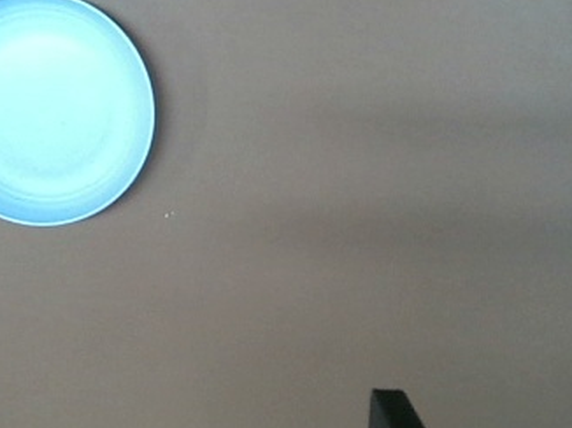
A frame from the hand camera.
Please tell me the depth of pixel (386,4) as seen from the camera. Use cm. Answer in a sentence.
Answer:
Pixel (386,4) appears at a camera distance of 56.9 cm.
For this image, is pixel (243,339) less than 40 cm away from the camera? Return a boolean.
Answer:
false
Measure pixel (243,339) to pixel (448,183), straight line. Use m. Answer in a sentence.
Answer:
A string stretched from pixel (243,339) to pixel (448,183) would measure 0.233 m.
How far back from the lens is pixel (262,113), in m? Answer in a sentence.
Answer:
Pixel (262,113) has a depth from the camera of 0.585 m.
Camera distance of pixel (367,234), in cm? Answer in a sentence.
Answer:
From the lens, pixel (367,234) is about 62.1 cm away.
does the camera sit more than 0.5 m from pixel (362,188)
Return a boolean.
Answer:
true
